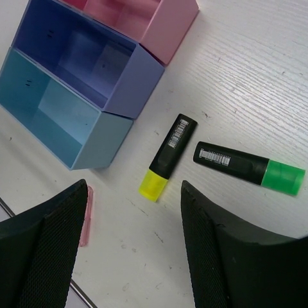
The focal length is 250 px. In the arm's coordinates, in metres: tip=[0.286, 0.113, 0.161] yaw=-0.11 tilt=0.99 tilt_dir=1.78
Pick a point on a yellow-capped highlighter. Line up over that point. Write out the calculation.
Yellow-capped highlighter: pixel (169, 156)
Going straight down, the gripper lands at: (196, 176)
Offset right in the image ≈ -0.028 m
Offset up in the image ≈ 0.023 m
Image right, in the arm's axes = (cos(yaw), sin(yaw)) = (cos(-0.11), sin(-0.11)) = (0.994, -0.110)
Image up, in the arm's axes = (-sin(yaw), cos(yaw)) = (0.110, 0.994)
Move = offset right · image right + offset up · image up = -0.028 · (0.994, -0.110) + 0.023 · (0.110, 0.994) = (-0.025, 0.026) m
Target = tip + move = (0.286, 0.113) + (-0.025, 0.026) = (0.261, 0.139) m
Length of the move = √((-0.025)² + 0.026²) = 0.036 m
Already lined up (within 0.02 m)? 0.036 ≥ 0.02, so no
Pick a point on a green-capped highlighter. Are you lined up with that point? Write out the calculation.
Green-capped highlighter: pixel (249, 167)
Going straight down, the gripper lands at: (196, 176)
Offset right in the image ≈ 0.057 m
Offset up in the image ≈ 0.011 m
Image right, in the arm's axes = (cos(yaw), sin(yaw)) = (cos(-0.11), sin(-0.11)) = (0.994, -0.110)
Image up, in the arm's axes = (-sin(yaw), cos(yaw)) = (0.110, 0.994)
Move = offset right · image right + offset up · image up = 0.057 · (0.994, -0.110) + 0.011 · (0.110, 0.994) = (0.058, 0.005) m
Target = tip + move = (0.286, 0.113) + (0.058, 0.005) = (0.344, 0.118) m
Length of the move = √(0.058² + 0.005²) = 0.058 m
Lined up (within 0.02 m)? 0.058 ≥ 0.02, so no
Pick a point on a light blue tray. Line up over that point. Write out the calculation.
Light blue tray: pixel (48, 106)
Going straight down, the gripper lands at: (196, 176)
Offset right in the image ≈ -0.225 m
Offset up in the image ≈ 0.101 m
Image right, in the arm's axes = (cos(yaw), sin(yaw)) = (cos(-0.11), sin(-0.11)) = (0.994, -0.110)
Image up, in the arm's axes = (-sin(yaw), cos(yaw)) = (0.110, 0.994)
Move = offset right · image right + offset up · image up = -0.225 · (0.994, -0.110) + 0.101 · (0.110, 0.994) = (-0.213, 0.125) m
Target = tip + move = (0.286, 0.113) + (-0.213, 0.125) = (0.073, 0.238) m
Length of the move = √((-0.213)² + 0.125²) = 0.247 m
Already lined up (within 0.02 m)? 0.247 ≥ 0.02, so no
